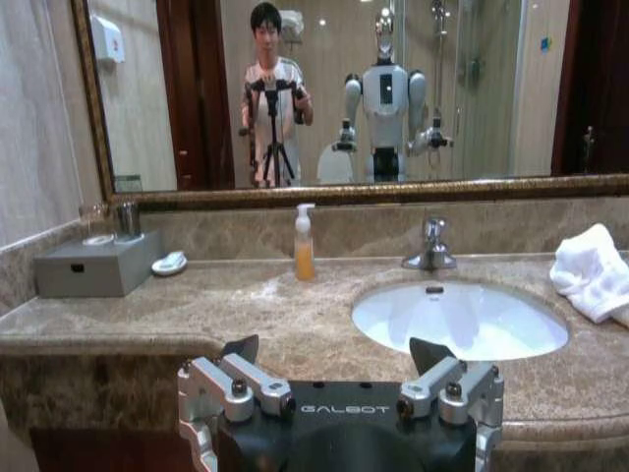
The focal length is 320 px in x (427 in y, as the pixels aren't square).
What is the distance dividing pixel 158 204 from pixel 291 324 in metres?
0.606

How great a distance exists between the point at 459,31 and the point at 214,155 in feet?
8.170

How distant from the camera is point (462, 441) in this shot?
107 millimetres

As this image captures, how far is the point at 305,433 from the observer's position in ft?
0.356

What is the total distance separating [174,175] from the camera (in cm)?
162.5

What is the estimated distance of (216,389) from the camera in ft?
0.416

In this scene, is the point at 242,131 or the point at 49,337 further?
the point at 242,131

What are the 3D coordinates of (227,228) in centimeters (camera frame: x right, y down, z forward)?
(-29.8, -2.3, 103.1)

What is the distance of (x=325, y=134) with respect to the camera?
3.232 meters

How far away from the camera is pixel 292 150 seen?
1.964 metres

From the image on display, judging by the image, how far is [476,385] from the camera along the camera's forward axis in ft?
0.407

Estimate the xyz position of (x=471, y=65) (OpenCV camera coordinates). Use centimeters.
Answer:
(148.5, -126.4, 310.0)

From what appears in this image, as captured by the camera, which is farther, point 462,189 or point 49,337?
point 462,189

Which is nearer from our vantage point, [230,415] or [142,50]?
[230,415]

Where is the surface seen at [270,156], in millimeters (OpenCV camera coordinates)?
(-316, -396, 2070)

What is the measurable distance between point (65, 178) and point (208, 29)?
154.3cm

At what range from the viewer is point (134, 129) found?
133.4 centimetres

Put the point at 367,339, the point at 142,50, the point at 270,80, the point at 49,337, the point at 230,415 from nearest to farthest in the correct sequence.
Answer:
the point at 230,415, the point at 367,339, the point at 49,337, the point at 142,50, the point at 270,80

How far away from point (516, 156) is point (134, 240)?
260.1 centimetres

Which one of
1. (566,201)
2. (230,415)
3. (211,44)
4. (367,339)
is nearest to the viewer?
(230,415)

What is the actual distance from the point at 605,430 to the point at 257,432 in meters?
0.564

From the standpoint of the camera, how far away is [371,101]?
5.100 ft

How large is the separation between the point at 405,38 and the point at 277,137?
1.873 meters
